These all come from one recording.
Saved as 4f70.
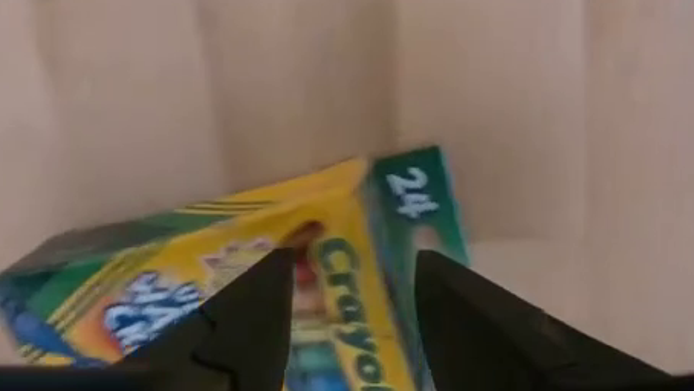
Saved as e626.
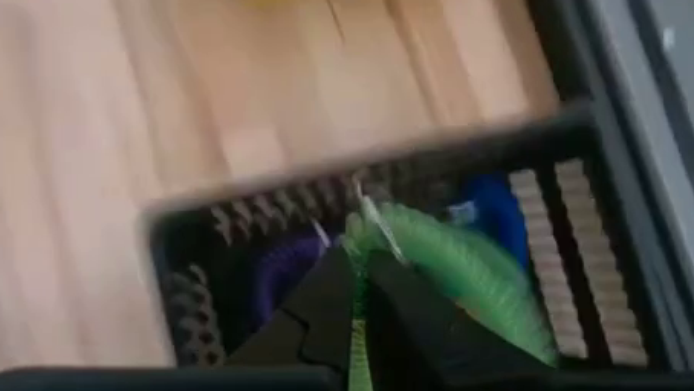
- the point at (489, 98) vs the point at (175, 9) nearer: point at (175, 9)
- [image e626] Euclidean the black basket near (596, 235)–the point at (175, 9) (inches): 7.1
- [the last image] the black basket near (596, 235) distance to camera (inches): 7.1
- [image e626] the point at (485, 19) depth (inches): 9.0
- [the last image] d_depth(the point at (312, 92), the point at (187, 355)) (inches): 2.0
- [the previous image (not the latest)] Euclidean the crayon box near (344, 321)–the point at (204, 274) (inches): 1.3
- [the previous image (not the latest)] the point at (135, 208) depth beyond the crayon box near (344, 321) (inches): 1.1
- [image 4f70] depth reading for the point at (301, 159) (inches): 5.2
